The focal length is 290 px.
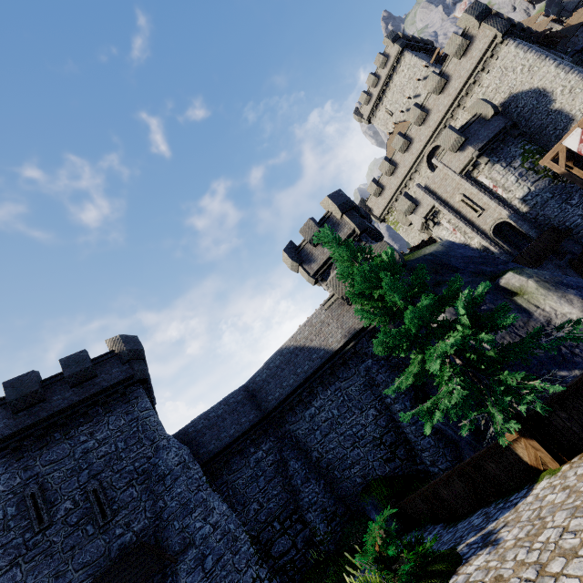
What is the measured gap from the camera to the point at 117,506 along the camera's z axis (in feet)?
47.5

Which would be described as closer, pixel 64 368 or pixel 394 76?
pixel 64 368

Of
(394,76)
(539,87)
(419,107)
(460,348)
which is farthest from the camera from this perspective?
(394,76)

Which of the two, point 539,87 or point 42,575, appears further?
point 539,87

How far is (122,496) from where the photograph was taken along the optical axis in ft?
48.4

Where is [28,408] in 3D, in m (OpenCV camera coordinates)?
(-13.91, 6.20, 15.43)

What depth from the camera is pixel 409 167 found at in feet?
110

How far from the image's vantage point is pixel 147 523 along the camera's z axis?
47.3 ft

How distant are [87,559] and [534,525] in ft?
57.5

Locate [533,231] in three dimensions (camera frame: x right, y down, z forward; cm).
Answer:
(1965, -485, 2369)

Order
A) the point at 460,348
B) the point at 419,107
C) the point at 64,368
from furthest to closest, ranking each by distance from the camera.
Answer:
the point at 419,107, the point at 64,368, the point at 460,348

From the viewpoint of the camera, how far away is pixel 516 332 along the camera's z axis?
40.5 feet

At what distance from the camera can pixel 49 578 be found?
12.5 metres

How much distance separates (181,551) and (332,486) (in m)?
8.66

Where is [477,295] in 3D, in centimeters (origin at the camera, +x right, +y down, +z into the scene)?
(561, 12, 878)

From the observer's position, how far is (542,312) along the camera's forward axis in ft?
41.0

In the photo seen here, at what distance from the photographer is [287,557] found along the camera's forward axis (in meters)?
16.6

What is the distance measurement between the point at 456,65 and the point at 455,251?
21.3 m

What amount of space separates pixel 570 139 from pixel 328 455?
26126 mm

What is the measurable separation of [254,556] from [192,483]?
4.68m

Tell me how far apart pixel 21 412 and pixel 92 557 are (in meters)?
7.97

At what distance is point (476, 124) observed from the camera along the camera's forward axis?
25156mm

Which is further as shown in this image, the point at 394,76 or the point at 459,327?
the point at 394,76
